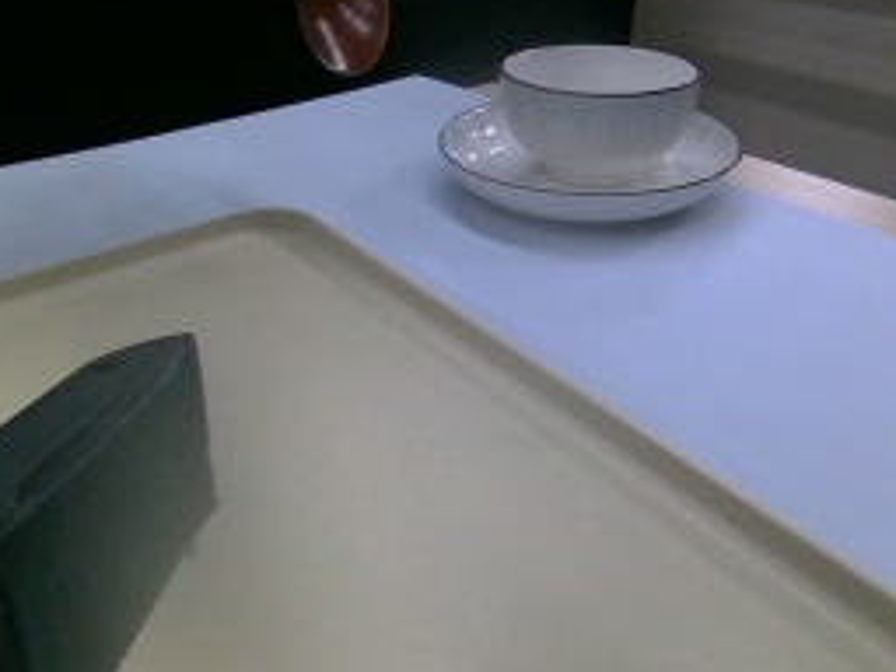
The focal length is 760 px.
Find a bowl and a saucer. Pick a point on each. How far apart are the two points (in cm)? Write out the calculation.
Bowl: at (600, 99), depth ≈ 38.9 cm
Saucer: at (645, 197), depth ≈ 39.2 cm
Difference in the image plane ≈ 5.5 cm
Depth difference = 39.2 - 38.9 = 0.3 cm
Straight-line distance = √(difference in the image plane² + depth difference²) = √(5.5² + 0.3²) = 5.5 cm
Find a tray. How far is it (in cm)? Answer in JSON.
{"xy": [470, 565], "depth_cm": 22.4}
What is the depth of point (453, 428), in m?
0.274
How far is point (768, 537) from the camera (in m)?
0.225
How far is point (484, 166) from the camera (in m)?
0.474
